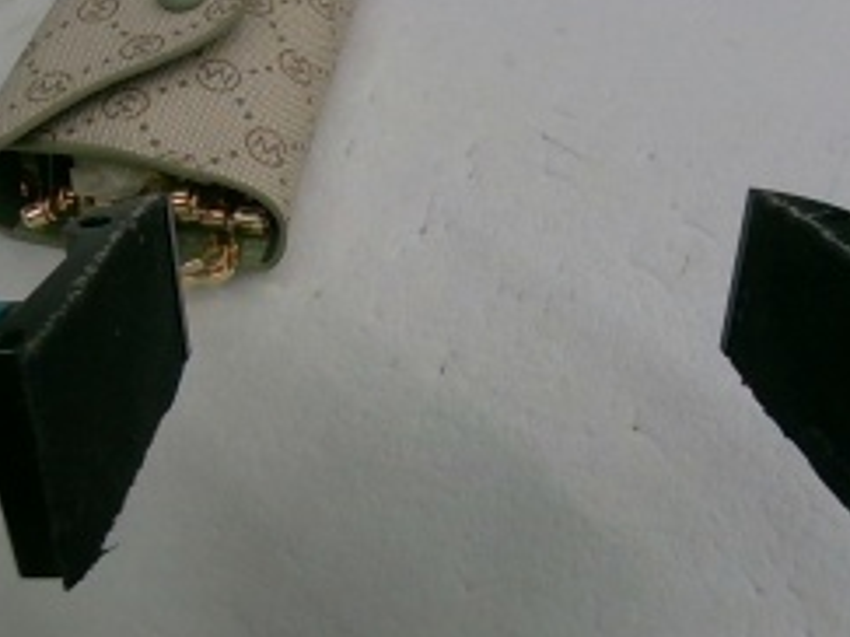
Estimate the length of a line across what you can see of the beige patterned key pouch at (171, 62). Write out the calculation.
Real size ≈ 5.7 cm
Opposite edges: (42, 25), (320, 106)
Size in the image = √((320 − 42)² + (106 − 25)²) = 290 px
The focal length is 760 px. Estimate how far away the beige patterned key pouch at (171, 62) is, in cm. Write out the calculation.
Distance from the camera = focal length × real size / size in the image = 760 × 5.7 / 290 = 14.9 cm
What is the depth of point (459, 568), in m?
0.12
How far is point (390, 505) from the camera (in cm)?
12.9
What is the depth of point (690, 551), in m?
0.13
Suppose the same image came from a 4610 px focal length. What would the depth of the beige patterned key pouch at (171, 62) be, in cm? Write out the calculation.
Distance from the camera = focal length × real size / size in the image = 4610 × 5.7 / 290 = 90.6 cm
